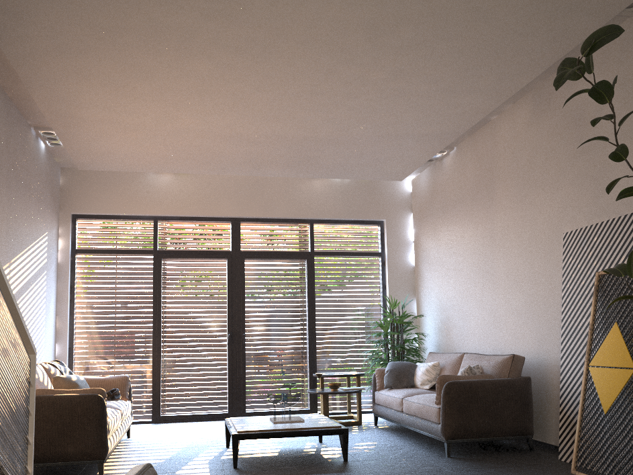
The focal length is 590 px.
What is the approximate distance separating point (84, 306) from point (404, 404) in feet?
15.2

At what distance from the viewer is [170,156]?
296 inches

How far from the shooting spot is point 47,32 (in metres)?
4.56

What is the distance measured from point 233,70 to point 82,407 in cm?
309

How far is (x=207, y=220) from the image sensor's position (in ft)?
28.5

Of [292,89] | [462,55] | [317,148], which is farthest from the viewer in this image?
[317,148]

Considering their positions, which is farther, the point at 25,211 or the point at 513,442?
the point at 25,211

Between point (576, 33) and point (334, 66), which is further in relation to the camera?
point (334, 66)

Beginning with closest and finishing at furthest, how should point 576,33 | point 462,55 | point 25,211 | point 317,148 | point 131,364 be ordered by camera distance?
point 576,33
point 462,55
point 25,211
point 317,148
point 131,364

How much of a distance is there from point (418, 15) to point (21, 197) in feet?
14.7

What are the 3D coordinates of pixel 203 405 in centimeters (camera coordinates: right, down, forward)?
(-161, 238, 828)

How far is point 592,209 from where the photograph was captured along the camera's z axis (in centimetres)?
514

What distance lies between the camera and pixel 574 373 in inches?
199

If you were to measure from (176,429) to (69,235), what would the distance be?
3.04 m

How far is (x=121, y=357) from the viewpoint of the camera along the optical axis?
8.17 meters

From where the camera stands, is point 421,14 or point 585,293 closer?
point 421,14

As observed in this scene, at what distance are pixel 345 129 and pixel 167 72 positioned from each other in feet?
7.23

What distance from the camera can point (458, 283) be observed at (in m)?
7.63

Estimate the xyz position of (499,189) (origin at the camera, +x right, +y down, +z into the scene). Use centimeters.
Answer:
(204, -53, 670)

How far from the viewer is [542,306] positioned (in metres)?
5.80

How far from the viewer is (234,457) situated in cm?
503

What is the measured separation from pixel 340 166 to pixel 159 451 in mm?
4280

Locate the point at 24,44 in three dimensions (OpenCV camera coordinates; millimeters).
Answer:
(-2273, -1500, 4715)
